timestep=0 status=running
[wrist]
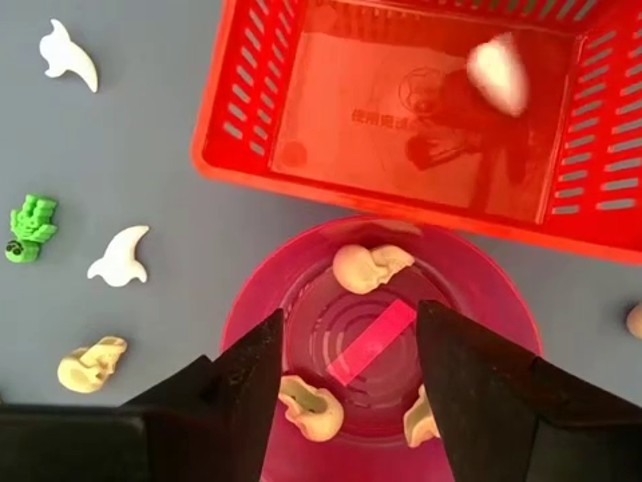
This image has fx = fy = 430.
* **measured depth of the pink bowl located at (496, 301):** 168 millimetres
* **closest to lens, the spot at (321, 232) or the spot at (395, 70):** the spot at (321, 232)
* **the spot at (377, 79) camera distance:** 200 millimetres
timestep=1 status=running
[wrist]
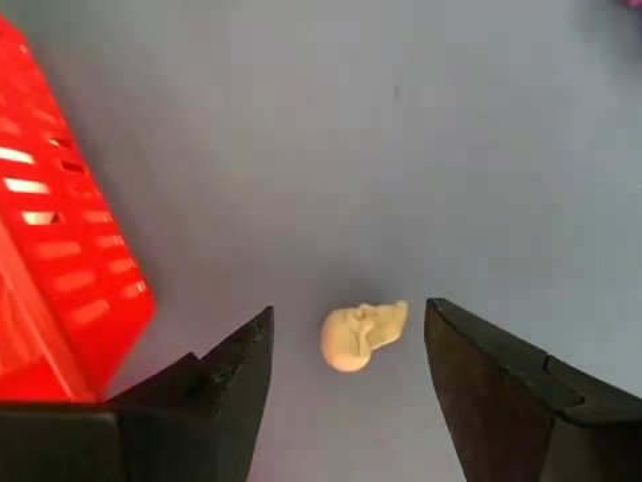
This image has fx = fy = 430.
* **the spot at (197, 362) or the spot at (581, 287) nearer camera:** the spot at (197, 362)
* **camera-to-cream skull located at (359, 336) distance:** 110 millimetres
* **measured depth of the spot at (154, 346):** 129 millimetres
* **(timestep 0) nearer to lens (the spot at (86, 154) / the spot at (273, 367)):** the spot at (273, 367)
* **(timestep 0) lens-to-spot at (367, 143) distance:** 200 millimetres
